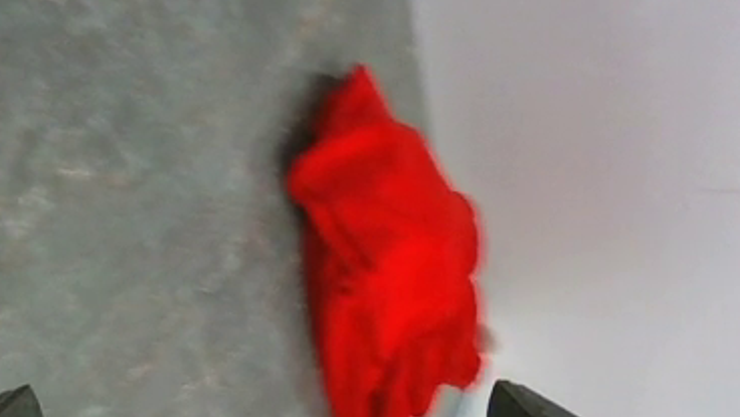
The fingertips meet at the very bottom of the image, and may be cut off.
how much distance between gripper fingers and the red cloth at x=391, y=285 0.329 meters.
